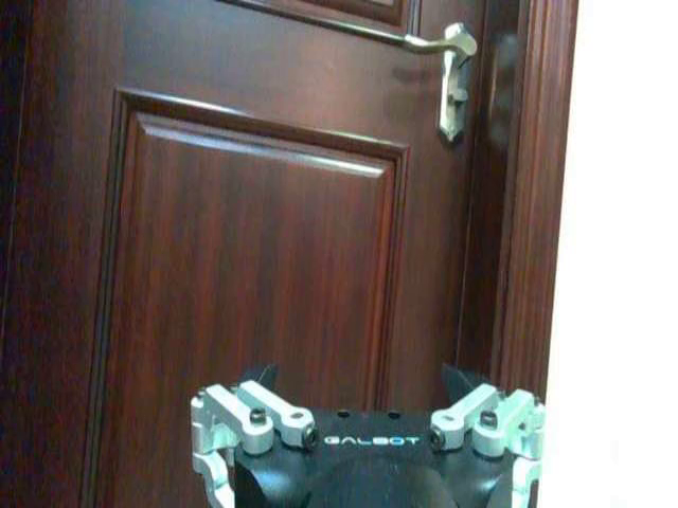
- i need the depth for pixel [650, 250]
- 52.0 cm
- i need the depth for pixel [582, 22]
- 49.5 cm
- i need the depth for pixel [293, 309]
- 52.7 cm
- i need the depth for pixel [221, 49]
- 50.5 cm
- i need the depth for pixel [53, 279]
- 46.8 cm
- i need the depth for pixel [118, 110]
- 48.1 cm
